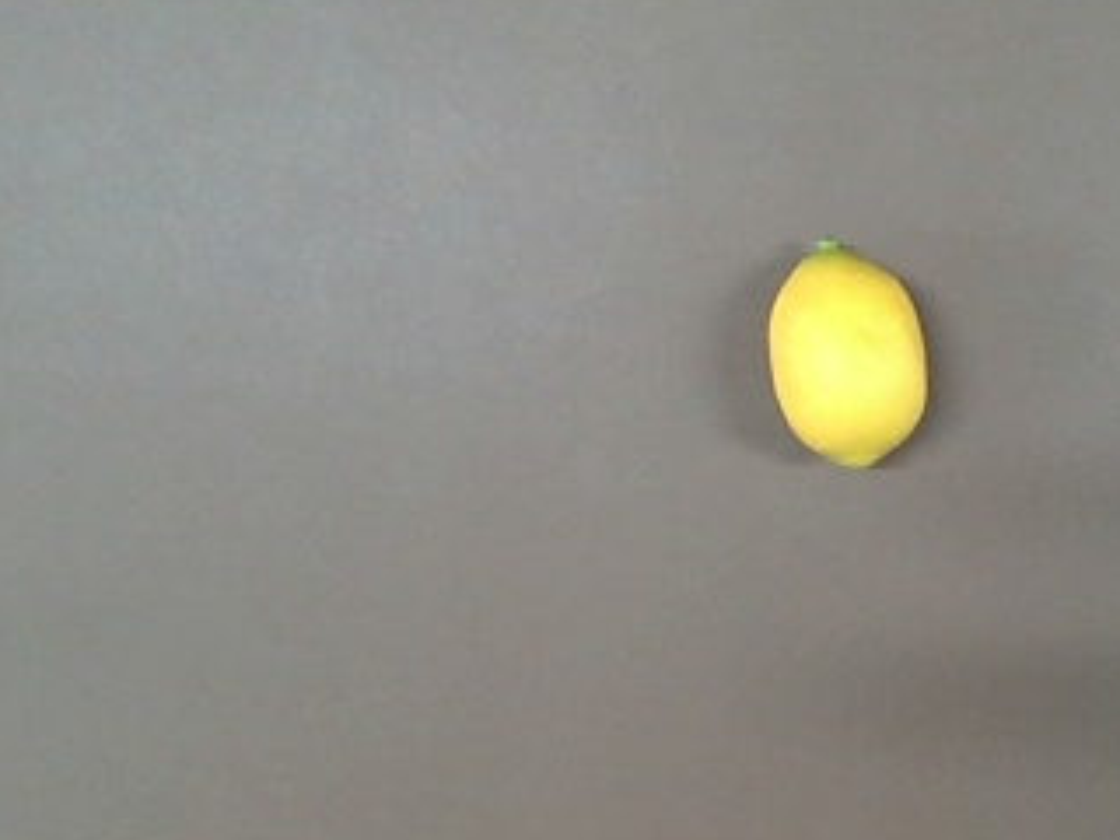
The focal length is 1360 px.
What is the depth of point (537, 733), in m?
0.62
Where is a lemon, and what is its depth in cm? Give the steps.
Position in the image: (845, 320)
Edge pixels: (848, 250), (848, 463)
Apparent size = 463 - 250 = 213 px
Actual size: about 8.6 cm
Distance from the camera = focal length * actual size / apparent size = 1360 * 8.6 / 213 = 54.9 cm
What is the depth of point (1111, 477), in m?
0.59
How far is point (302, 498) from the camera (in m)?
0.60
